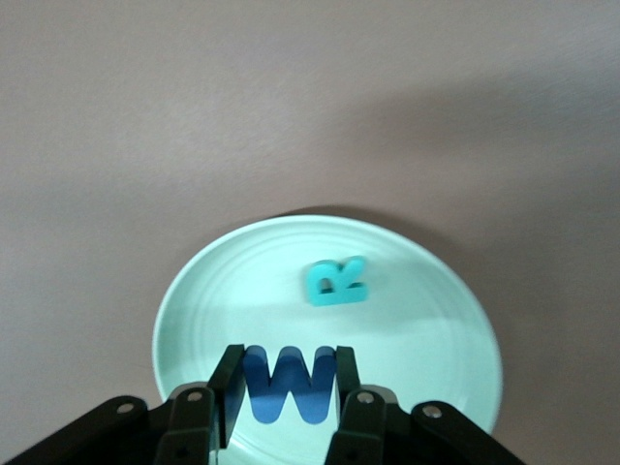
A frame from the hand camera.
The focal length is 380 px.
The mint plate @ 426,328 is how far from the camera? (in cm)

22.0

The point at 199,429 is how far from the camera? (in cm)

9.5

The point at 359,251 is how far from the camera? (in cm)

21.1

